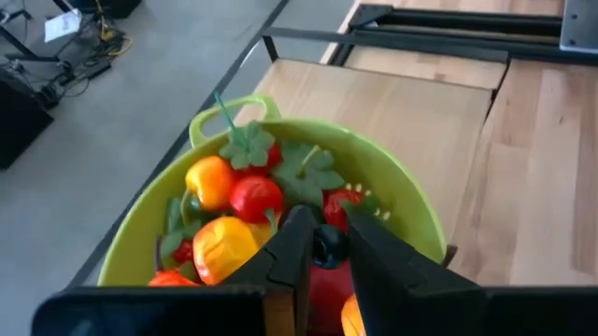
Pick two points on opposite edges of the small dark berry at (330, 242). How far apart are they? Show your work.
Actual size ≈ 1.3 cm
Endpoints: (330, 225), (330, 269)
Apparent size = 269 − 225 = 44 px
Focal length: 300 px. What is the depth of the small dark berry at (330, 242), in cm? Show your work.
Depth = focal length × actual size / apparent size = 300 × 1.3 / 44 = 8.9 cm
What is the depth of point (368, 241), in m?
0.080
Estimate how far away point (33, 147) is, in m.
1.919
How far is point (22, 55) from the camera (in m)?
2.426
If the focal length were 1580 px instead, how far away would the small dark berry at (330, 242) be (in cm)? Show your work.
Depth = focal length × actual size / apparent size = 1580 × 1.3 / 44 = 46.7 cm
